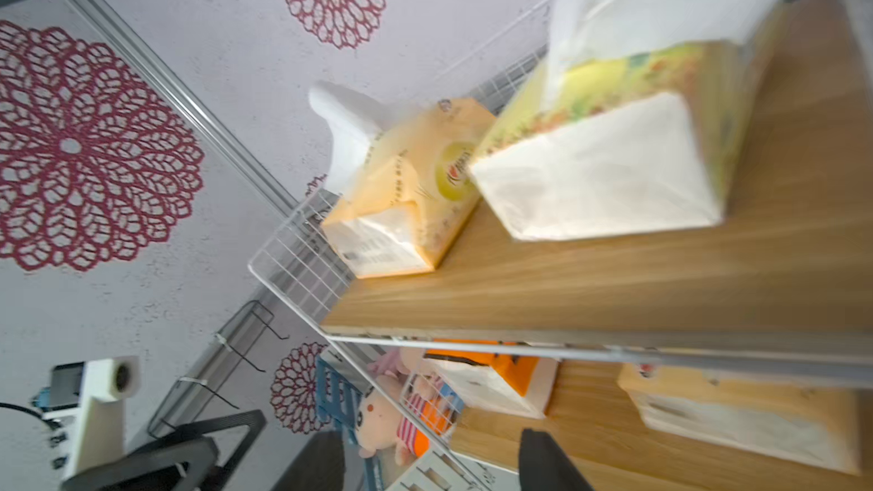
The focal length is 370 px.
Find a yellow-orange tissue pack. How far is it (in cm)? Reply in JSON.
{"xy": [391, 226], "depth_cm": 23.0}
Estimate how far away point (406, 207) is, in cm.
22.8
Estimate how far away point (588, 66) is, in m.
0.140
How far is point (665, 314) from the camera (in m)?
0.118
